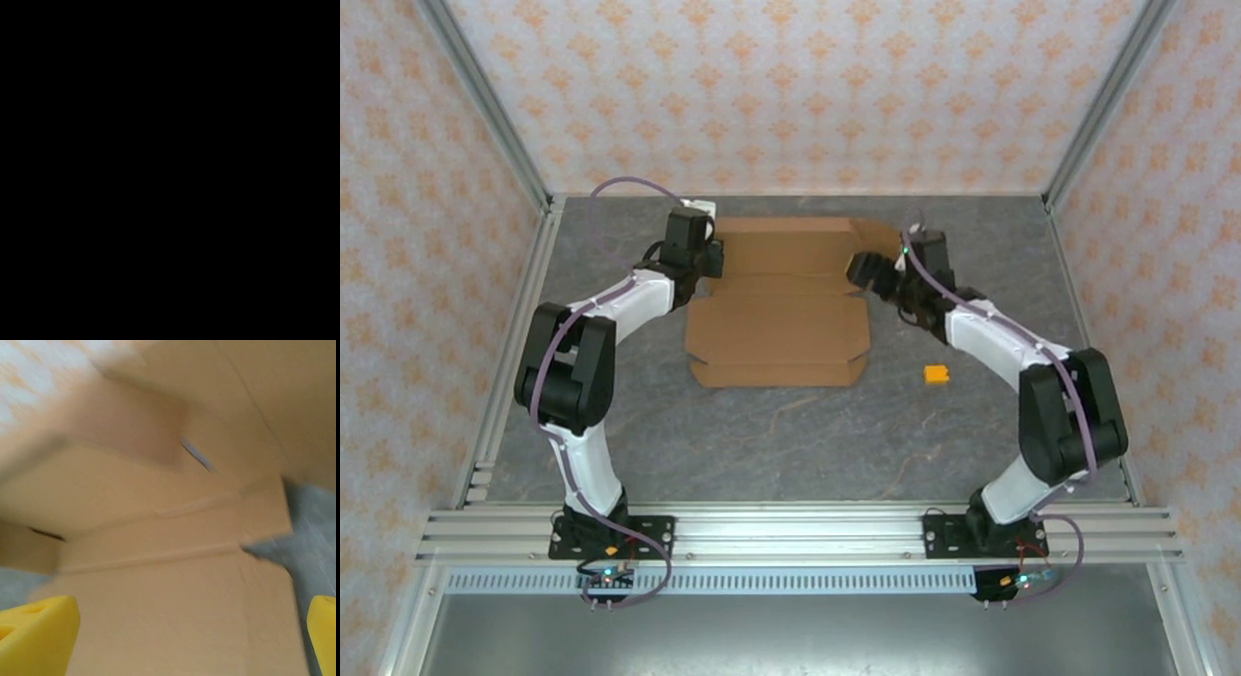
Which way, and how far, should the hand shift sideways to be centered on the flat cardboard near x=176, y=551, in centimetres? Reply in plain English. 1.6 cm to the left, more or less.
